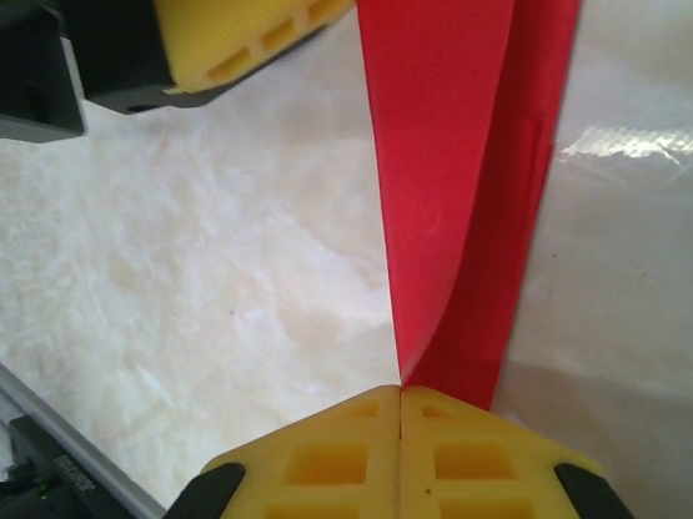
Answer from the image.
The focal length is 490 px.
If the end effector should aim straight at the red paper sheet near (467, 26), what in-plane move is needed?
Go 1.2cm right and 6.6cm up.

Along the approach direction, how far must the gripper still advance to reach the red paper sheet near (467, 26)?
Something like 3.0cm.

